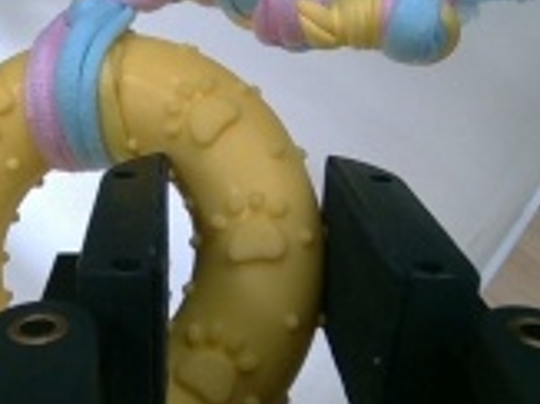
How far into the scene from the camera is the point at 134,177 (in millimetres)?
95

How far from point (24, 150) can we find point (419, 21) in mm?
63

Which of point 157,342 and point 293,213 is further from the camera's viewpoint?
point 293,213

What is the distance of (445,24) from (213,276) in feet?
0.179

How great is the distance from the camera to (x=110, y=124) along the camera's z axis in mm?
103

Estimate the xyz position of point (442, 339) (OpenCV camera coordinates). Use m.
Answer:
(0.018, 0.014, 0.078)

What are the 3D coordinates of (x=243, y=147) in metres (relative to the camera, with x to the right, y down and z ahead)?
(-0.004, -0.007, 0.098)

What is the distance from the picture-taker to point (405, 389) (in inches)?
3.13

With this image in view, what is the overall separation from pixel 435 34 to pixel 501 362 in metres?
0.062

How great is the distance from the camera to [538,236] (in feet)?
1.080

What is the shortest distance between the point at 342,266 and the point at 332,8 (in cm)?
4.9

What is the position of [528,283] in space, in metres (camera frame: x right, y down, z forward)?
(0.108, 0.034, 0.318)

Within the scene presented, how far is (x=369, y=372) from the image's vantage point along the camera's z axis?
0.273ft

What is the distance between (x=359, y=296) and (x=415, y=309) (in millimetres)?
11

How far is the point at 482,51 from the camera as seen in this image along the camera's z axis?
225 millimetres

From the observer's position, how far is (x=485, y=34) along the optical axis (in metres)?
0.220

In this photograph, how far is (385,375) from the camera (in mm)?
79

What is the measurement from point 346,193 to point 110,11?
4.6 cm

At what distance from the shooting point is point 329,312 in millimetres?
98
